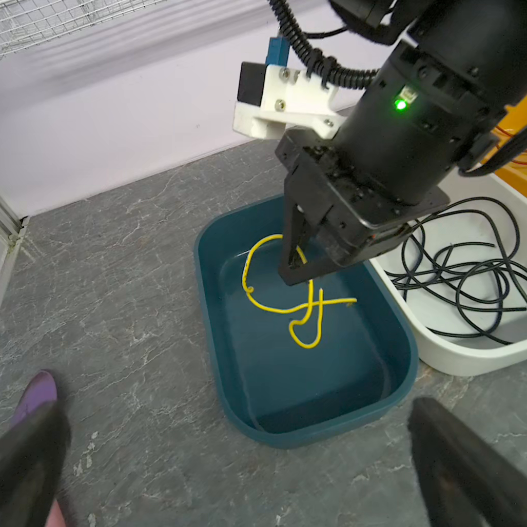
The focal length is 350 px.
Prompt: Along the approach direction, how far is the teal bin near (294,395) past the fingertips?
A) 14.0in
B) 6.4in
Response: B

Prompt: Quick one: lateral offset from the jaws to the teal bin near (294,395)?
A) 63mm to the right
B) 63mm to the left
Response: A

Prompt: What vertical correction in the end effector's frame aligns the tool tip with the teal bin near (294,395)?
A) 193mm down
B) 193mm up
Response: A

